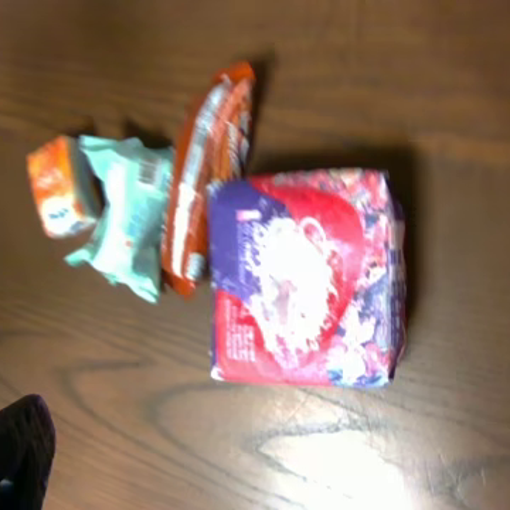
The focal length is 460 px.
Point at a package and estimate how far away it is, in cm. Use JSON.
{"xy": [308, 227], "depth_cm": 27.4}
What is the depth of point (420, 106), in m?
0.303
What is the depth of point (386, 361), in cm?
26.3
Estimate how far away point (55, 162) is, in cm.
37.4
